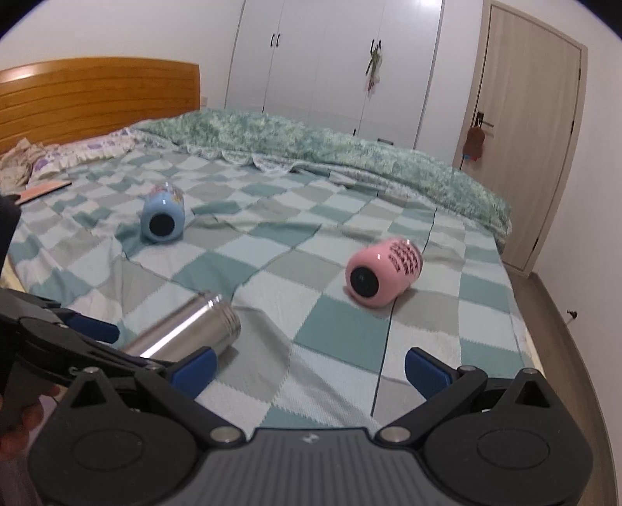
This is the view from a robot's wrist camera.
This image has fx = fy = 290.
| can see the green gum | false |
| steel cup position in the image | (187, 331) |
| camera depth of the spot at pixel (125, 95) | 1237 mm |
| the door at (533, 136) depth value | 1420 mm |
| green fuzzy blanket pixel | (311, 144) |
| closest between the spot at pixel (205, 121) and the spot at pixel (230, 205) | the spot at pixel (230, 205) |
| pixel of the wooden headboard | (97, 93) |
